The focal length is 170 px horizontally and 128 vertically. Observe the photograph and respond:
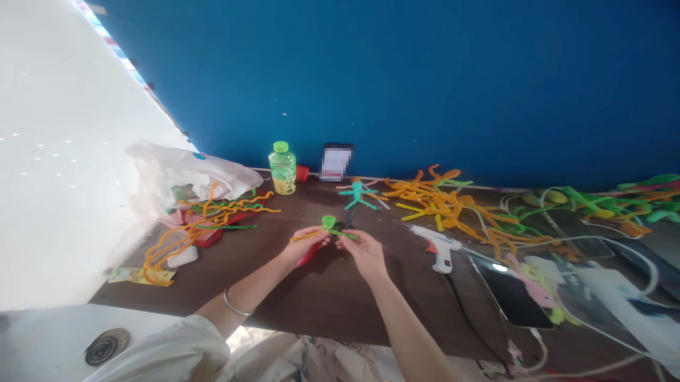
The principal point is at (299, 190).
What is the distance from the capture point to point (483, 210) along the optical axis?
457 millimetres

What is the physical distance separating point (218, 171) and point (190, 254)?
261 millimetres

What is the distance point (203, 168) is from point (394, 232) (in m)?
0.518

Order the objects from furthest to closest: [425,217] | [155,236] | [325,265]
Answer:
1. [425,217]
2. [155,236]
3. [325,265]

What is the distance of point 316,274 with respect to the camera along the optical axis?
361 millimetres

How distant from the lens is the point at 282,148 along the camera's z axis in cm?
35.1

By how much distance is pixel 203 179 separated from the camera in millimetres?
421

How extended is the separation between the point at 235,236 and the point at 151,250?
0.523ft

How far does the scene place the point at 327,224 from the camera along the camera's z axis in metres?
0.354

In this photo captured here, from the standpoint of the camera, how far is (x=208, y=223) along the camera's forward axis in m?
0.423

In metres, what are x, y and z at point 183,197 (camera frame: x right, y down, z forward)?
(-0.303, 0.023, 0.443)

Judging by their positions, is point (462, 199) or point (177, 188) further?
point (462, 199)

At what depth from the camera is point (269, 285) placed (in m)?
0.298

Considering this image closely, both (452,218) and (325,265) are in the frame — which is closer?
(325,265)

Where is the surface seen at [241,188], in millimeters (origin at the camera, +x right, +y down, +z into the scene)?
(-162, -9, 476)

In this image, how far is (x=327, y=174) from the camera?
1.741 feet

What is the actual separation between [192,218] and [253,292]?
0.975 ft

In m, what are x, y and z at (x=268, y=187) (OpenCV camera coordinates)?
(-0.094, -0.010, 0.512)

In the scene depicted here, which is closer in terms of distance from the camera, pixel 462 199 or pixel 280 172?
pixel 280 172

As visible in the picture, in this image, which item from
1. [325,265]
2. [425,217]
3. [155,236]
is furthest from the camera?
[425,217]

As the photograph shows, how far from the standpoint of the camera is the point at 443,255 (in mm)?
371

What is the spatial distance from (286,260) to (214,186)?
1.002 feet

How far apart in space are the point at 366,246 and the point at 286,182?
0.856 ft
